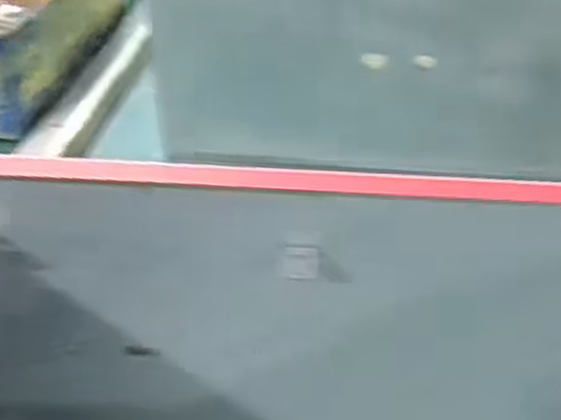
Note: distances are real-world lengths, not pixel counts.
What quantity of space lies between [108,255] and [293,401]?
0.176 meters

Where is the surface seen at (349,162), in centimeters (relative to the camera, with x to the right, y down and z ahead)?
(8.7, -5.9, 99.7)

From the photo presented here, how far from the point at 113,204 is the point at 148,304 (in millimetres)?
79

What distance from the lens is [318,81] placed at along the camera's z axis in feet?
3.138

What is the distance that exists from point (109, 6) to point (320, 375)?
74.9 cm

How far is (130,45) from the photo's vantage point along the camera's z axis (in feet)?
3.741

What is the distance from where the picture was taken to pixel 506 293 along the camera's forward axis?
51.1 cm

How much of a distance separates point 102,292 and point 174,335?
0.190 ft

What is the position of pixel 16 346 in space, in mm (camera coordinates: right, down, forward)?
(-182, 97, 578)

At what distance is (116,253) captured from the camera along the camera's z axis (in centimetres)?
51.2

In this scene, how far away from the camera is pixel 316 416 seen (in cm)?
59.2

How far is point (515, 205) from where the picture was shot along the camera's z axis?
0.496m

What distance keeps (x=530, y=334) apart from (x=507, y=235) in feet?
0.237

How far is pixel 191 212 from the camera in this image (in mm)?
499

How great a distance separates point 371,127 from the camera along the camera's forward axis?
0.974 metres

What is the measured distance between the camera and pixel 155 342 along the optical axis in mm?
554

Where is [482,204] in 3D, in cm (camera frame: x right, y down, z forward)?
(13.0, -0.4, 50.2)
